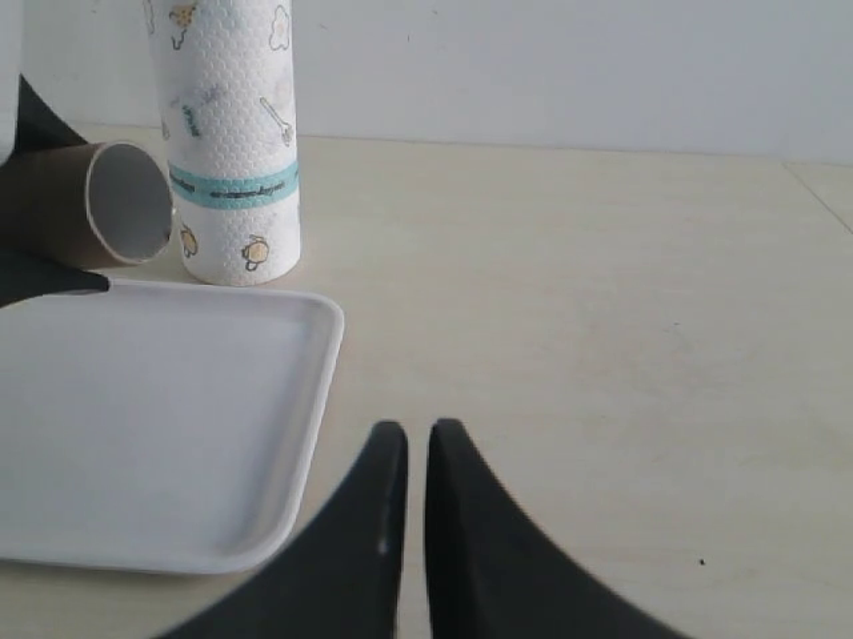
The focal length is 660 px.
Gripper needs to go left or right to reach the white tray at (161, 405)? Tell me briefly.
It's left for the white tray.
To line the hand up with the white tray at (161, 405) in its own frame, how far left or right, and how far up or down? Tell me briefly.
Move 13.8 cm left and 10.9 cm down.
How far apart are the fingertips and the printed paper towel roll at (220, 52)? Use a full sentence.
The fingertips are 31.3 cm from the printed paper towel roll.
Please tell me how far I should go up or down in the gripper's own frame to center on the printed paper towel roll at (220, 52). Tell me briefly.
It's 6.8 cm up in the gripper's frame.
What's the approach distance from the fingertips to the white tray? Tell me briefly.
21.1 cm more.
